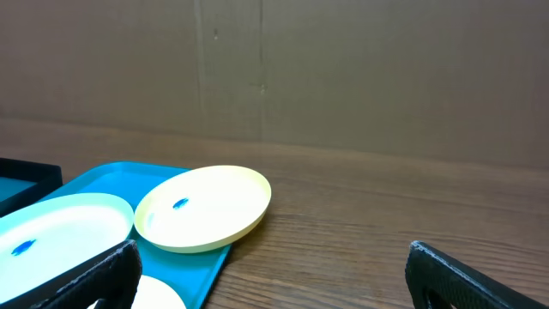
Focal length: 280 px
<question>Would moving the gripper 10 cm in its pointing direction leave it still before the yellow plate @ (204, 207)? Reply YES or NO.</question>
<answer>YES</answer>
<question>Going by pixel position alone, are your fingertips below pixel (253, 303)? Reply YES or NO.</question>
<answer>NO</answer>
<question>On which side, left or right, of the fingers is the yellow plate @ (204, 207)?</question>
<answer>Left</answer>
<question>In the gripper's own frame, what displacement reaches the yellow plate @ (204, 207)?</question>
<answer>Left by 10.0 cm, then down by 16.9 cm, then forward by 26.5 cm</answer>
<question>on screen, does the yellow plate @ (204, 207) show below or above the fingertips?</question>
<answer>Above</answer>
